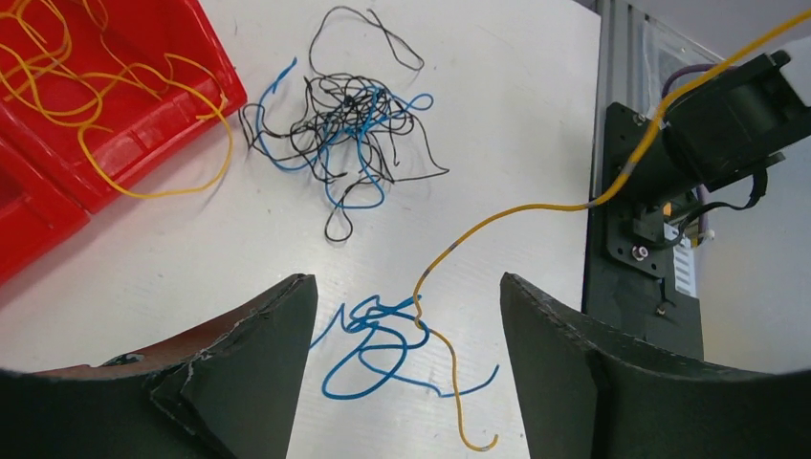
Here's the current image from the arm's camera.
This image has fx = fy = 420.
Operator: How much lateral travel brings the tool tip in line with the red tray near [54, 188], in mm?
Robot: left: 178 millimeters
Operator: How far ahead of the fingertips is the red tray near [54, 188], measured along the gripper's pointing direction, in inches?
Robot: 2.6 inches
